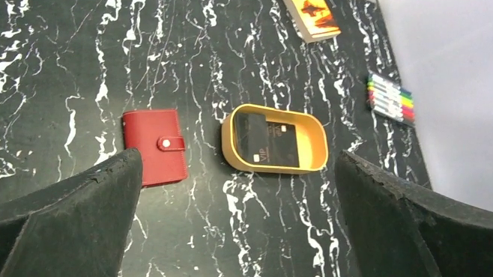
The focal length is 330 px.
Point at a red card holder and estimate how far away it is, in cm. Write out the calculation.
Location: (150, 125)
Edge pixels: (151, 110), (159, 184)
Size in the image = √((159 - 151)² + (184 - 110)²) = 74 px
Actual size ≈ 10.5 cm
Distance = focal length × actual size / size in the image = 330 × 10.5 / 74 = 46.8 cm
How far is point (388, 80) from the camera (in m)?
0.79
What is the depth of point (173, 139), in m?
0.46
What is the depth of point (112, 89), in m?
0.47
